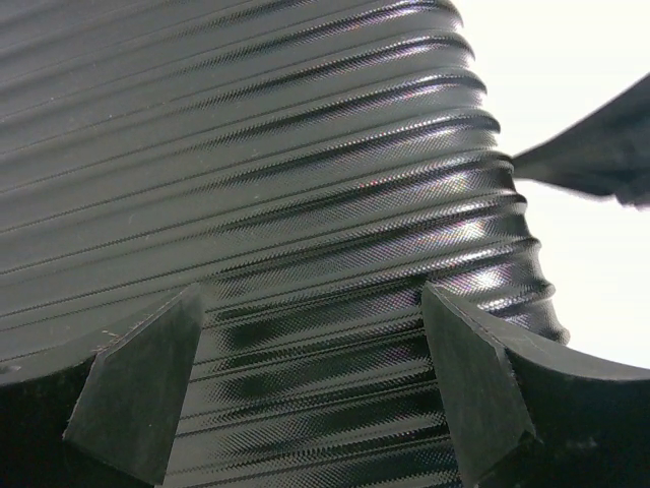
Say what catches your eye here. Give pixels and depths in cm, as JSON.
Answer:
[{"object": "ribbed shell", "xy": [306, 203], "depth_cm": 17.2}]

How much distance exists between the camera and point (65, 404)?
0.237 ft

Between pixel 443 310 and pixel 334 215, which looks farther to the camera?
pixel 334 215

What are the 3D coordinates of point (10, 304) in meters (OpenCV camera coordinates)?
(-0.150, 0.028, 0.185)

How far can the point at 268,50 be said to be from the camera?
0.19 metres

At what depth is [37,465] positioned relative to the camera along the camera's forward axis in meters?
0.07

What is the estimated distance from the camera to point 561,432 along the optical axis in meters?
0.06

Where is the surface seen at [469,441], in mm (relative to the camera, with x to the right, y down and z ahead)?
(36, 51, 102)

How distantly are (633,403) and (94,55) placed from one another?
0.822 ft

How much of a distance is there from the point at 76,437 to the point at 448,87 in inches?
6.86

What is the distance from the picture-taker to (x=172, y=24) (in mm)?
199

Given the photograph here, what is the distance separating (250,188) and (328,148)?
1.53 inches

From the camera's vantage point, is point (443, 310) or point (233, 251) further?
point (233, 251)

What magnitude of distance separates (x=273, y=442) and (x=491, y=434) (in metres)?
0.10

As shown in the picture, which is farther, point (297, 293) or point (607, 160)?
point (607, 160)

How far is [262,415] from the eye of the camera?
160 millimetres

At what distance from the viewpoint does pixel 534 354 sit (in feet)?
0.26

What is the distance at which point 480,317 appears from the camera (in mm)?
106
